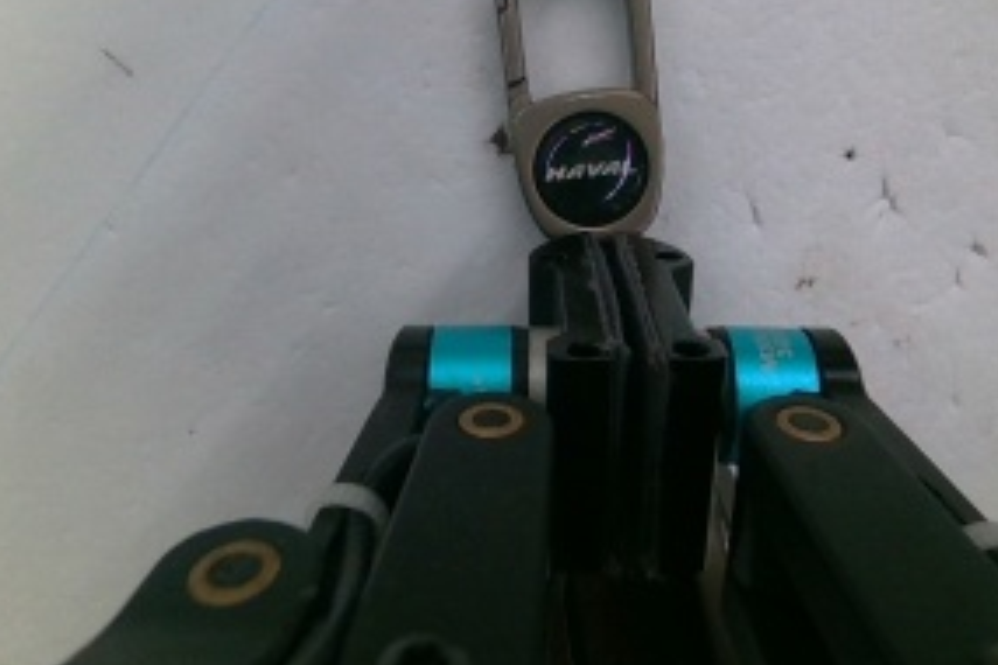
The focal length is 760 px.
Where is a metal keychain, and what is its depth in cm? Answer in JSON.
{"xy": [583, 134], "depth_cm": 8.9}
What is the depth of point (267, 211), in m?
0.11
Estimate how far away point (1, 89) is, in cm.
10.9
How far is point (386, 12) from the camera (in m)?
0.11
